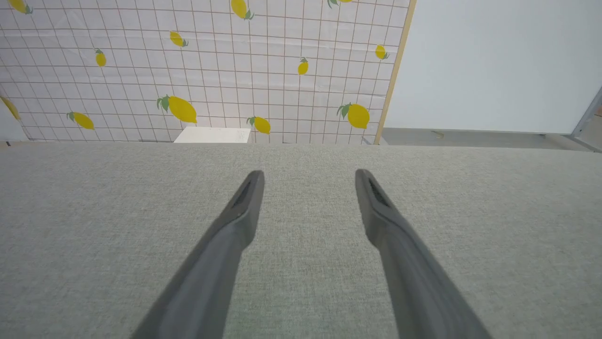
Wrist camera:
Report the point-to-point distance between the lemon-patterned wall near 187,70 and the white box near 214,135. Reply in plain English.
roughly 211 mm

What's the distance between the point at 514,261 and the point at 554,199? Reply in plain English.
Around 132 mm.

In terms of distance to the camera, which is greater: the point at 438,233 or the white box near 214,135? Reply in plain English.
That would be the white box near 214,135.

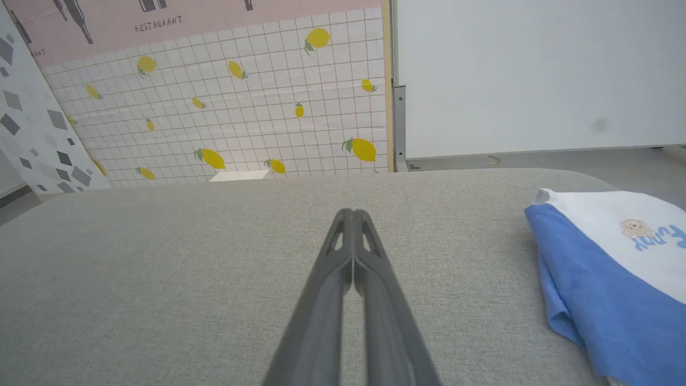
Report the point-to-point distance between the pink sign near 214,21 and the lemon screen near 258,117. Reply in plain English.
roughly 307 mm

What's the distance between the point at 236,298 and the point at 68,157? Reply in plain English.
Around 1493 mm.

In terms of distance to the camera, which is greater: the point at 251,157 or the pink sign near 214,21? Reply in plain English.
That would be the point at 251,157.

